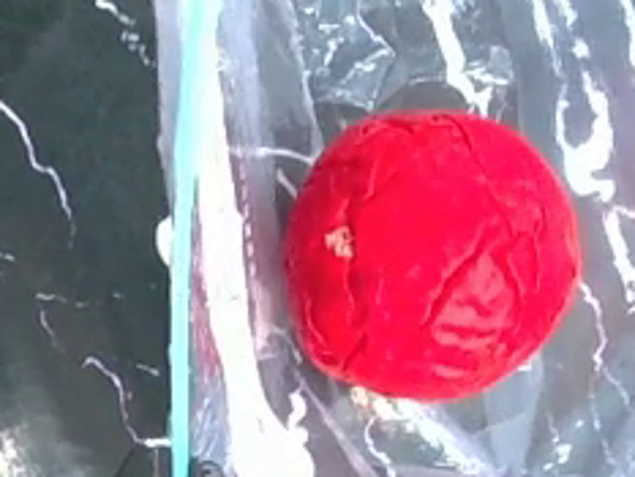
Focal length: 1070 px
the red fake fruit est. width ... 0.065 meters
